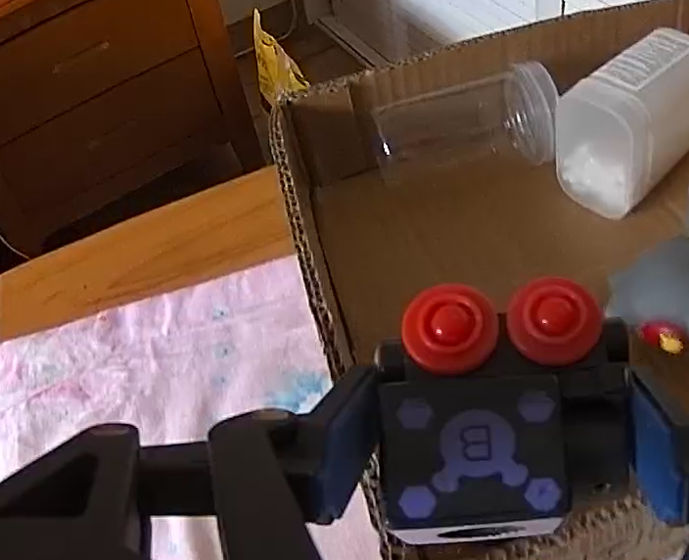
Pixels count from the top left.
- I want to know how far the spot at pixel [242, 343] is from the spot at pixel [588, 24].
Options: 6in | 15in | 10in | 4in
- 10in
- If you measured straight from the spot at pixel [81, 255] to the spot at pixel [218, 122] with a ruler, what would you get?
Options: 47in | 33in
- 33in
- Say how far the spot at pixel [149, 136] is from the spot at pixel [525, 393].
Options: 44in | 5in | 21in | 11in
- 44in
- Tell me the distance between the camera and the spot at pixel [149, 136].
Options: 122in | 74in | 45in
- 45in
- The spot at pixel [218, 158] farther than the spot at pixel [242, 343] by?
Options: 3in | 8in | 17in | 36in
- 36in
